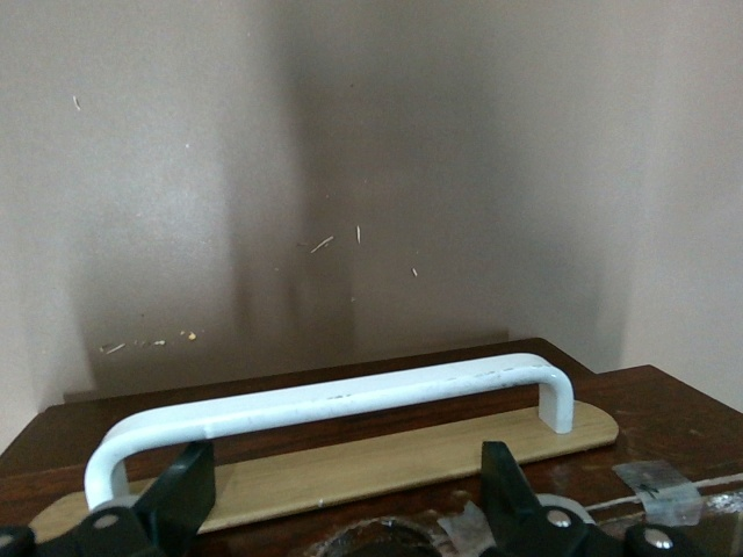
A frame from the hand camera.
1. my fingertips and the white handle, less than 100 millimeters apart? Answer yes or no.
yes
